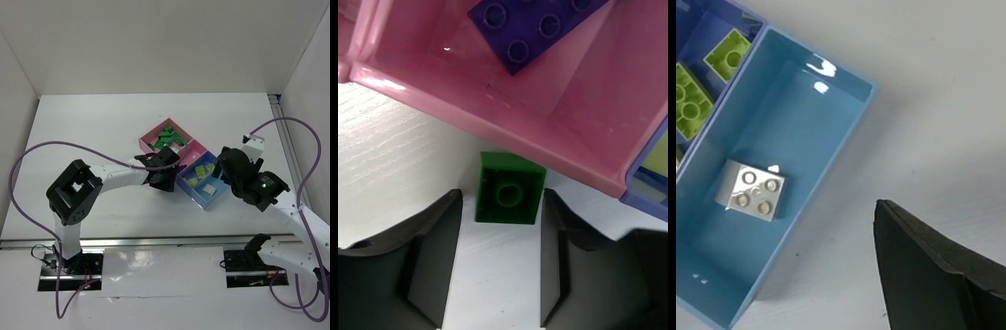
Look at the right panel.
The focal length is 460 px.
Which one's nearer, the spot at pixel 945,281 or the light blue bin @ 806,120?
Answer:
The spot at pixel 945,281
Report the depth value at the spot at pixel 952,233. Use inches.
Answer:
12.9 in
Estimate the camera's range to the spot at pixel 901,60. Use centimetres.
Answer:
33.2 cm
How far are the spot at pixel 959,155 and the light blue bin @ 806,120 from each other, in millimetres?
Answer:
109 mm
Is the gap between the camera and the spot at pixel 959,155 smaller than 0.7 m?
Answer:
Yes
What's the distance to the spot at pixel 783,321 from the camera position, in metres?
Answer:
0.329 m
